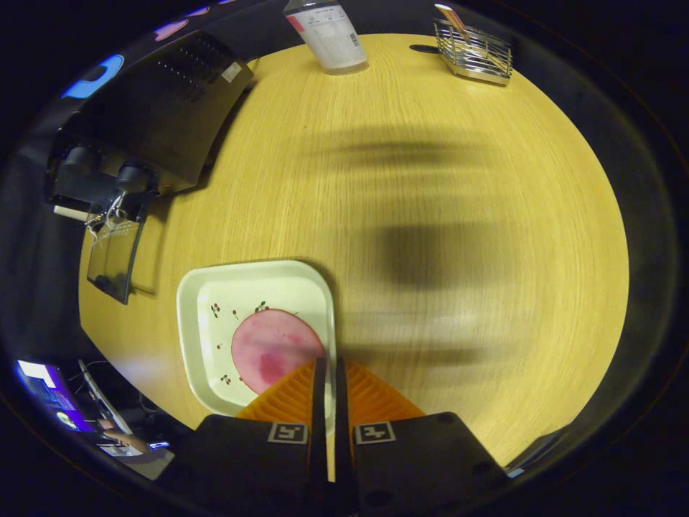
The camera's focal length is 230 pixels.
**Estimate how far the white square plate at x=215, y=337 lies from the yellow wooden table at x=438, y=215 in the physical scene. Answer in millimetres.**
I get 211 millimetres.

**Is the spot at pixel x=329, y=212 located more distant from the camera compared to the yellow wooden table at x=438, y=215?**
Yes

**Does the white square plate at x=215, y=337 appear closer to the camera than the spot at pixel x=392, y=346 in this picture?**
No

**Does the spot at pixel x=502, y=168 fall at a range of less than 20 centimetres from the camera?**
Yes

